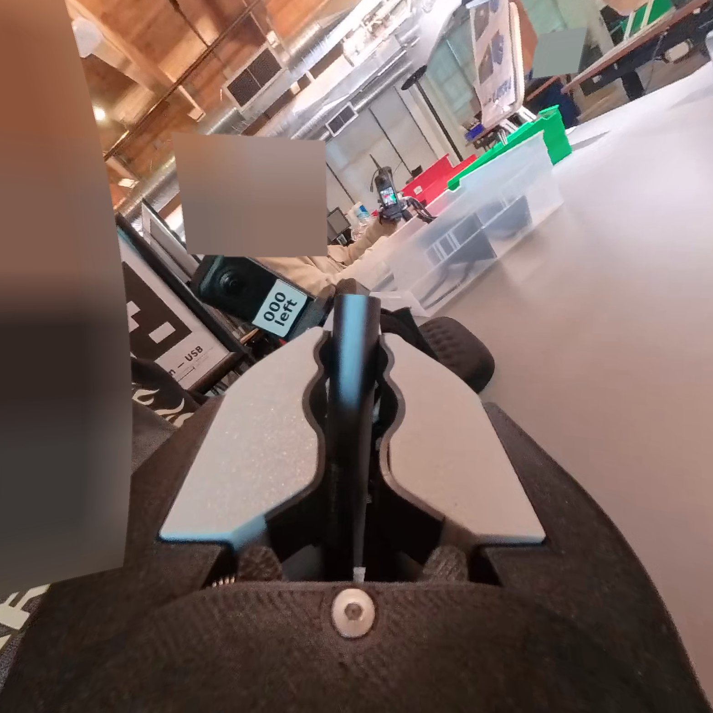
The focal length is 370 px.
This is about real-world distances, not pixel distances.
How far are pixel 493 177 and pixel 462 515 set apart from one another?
52.5 cm

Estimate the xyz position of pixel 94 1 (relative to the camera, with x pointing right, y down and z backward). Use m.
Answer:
(-2.069, -2.808, -2.924)

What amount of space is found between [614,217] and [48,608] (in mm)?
502

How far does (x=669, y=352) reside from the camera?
209mm

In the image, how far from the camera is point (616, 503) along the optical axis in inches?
6.41

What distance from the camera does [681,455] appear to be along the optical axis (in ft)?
0.53

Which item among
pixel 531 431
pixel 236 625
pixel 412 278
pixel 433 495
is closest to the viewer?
pixel 236 625

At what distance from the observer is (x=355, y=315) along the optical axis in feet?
0.39

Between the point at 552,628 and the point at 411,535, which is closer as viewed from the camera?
the point at 552,628

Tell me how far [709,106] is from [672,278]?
1.366 feet

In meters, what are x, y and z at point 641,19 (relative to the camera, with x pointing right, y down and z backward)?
(1.637, -1.930, -2.142)

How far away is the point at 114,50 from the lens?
291.9 centimetres

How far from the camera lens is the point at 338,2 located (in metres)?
3.88

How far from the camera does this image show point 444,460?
77 mm

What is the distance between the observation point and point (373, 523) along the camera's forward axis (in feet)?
0.70

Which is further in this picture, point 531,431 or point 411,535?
point 531,431

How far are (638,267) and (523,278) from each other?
13.0 centimetres

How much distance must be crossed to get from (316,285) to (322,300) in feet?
2.43

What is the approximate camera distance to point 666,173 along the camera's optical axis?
0.40 metres

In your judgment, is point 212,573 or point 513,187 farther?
point 513,187

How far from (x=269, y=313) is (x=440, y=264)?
0.30m

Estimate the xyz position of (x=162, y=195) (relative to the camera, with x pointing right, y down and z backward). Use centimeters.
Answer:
(-243.9, -201.4, -462.2)

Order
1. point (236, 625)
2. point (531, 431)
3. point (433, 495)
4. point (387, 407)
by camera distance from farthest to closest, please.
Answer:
point (531, 431)
point (387, 407)
point (433, 495)
point (236, 625)
